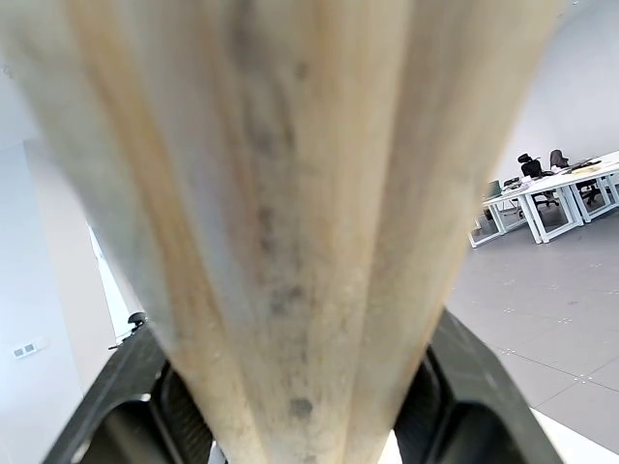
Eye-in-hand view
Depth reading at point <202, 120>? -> Around 3.9 cm.
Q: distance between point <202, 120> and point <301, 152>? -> Around 1.4 cm.
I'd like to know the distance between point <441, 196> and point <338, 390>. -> Around 4.3 cm.
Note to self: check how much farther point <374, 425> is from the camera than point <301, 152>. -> Around 2.5 cm.
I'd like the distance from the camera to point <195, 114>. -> Around 3.9 cm.
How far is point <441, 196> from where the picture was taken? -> Around 4.5 cm.
